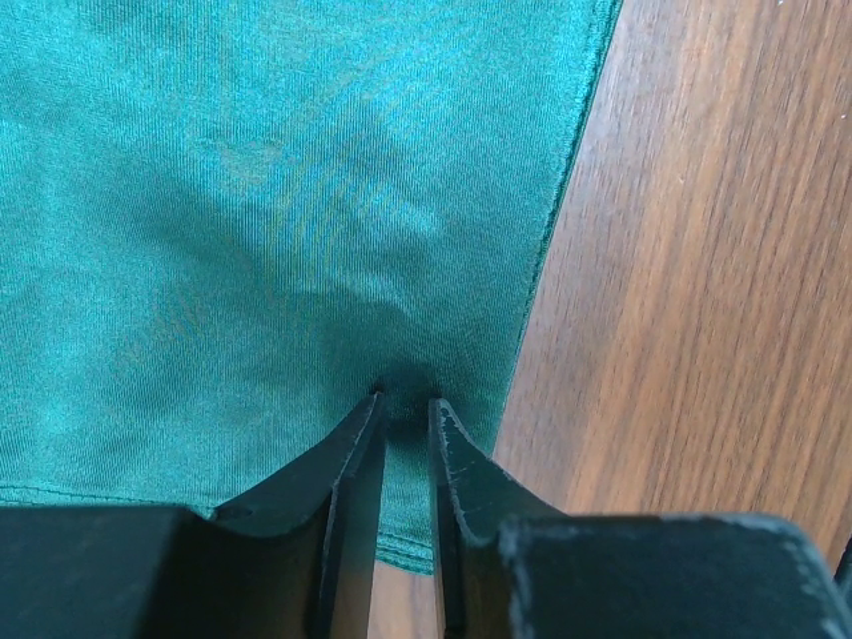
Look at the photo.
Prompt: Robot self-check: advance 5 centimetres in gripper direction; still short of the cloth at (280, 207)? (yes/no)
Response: no

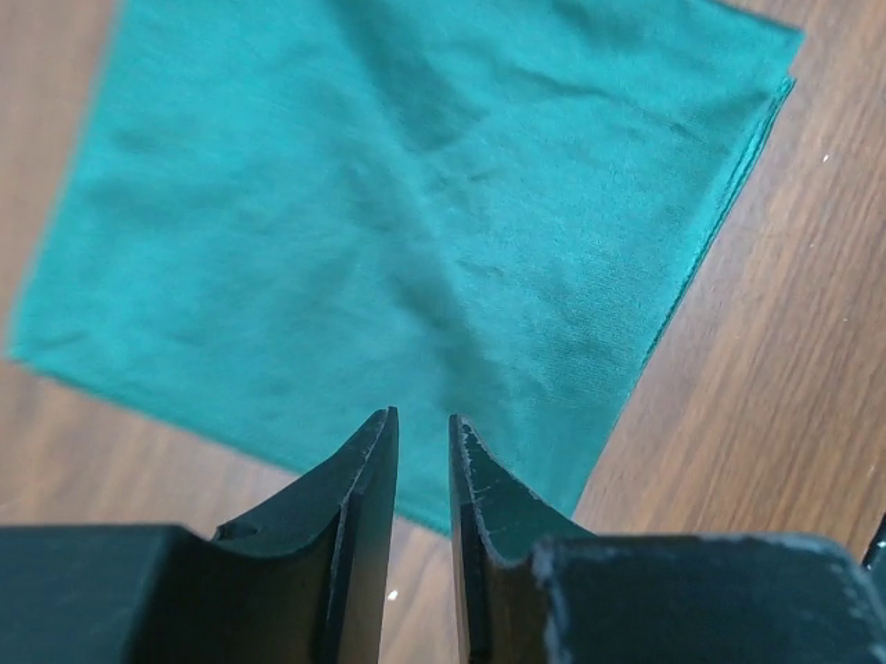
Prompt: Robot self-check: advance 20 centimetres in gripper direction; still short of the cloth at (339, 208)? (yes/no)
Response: no

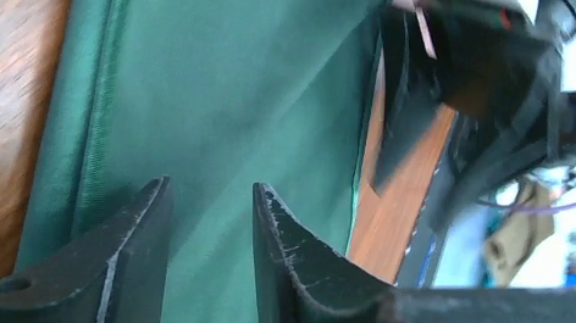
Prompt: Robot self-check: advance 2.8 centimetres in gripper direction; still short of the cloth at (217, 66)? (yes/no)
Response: yes

